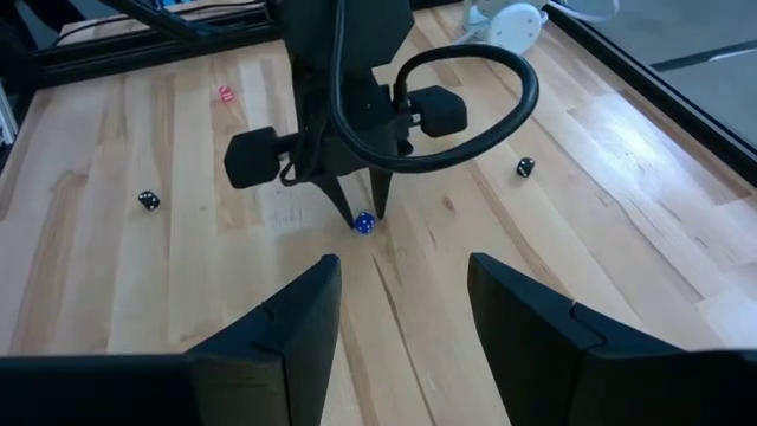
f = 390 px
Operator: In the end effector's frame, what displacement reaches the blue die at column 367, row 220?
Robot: Left 0.8 in, down 2.9 in, forward 8.9 in
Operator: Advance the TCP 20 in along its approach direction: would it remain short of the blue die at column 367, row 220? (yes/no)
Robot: No
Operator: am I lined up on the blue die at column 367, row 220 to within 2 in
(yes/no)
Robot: No
